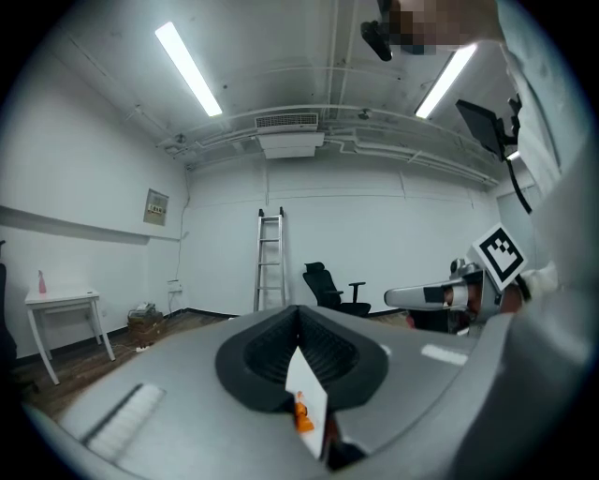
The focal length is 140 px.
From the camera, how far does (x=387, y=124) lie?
169.9cm

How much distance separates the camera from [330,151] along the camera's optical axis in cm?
225.2

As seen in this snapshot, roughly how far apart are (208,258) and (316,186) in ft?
7.159

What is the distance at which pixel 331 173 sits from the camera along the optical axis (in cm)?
221.3

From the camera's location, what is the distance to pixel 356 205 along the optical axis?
2131mm

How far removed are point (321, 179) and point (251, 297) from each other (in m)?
2.211

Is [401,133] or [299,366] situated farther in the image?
[401,133]

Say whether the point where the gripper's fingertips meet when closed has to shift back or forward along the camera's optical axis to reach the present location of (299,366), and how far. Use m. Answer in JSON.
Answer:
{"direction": "forward", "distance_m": 0.282}

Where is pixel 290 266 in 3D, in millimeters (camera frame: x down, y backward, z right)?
(426, -2090, -99)

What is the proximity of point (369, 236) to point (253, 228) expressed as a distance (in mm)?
1831

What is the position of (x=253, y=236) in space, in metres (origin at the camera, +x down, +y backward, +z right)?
(-0.026, -2.161, -0.692)

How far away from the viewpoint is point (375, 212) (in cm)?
210.0

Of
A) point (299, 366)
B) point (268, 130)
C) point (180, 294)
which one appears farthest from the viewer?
point (180, 294)

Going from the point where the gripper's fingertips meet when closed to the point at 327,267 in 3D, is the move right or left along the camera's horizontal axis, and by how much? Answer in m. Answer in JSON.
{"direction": "right", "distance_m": 0.438}

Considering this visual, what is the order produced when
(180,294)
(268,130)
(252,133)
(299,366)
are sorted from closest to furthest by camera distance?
(299,366) < (268,130) < (252,133) < (180,294)

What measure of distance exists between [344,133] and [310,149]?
57.1 cm

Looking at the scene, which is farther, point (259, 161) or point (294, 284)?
point (259, 161)

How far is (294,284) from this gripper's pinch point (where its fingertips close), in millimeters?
2051

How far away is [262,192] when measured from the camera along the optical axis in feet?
7.343

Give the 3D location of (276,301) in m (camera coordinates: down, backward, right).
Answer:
(0.967, -2.045, -0.316)

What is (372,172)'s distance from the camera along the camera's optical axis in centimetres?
218.0

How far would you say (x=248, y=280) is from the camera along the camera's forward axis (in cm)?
208.6

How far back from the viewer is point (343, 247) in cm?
207.3

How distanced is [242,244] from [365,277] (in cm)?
197.9

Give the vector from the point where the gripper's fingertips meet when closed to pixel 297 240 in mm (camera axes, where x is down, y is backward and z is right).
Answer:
(-22, -2017, -9)

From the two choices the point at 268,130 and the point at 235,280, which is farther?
the point at 235,280

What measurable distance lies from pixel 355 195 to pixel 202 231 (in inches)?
105.23
